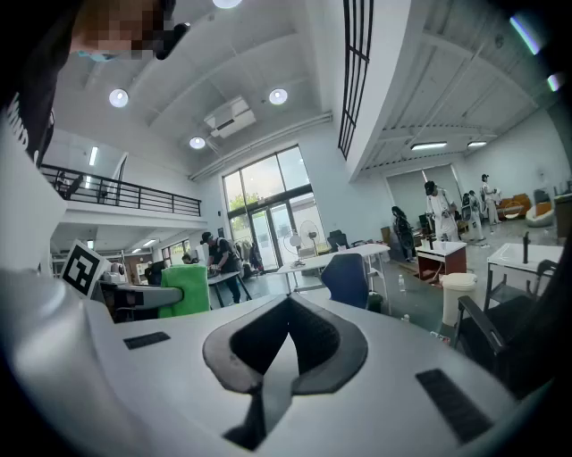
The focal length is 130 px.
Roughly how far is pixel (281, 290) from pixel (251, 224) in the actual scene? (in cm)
275 cm.
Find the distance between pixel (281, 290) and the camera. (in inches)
116 in.
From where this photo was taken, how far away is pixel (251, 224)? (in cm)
487 cm.
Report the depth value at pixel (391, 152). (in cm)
276 cm.
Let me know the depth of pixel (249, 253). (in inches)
175 in.
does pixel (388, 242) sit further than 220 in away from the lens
No.
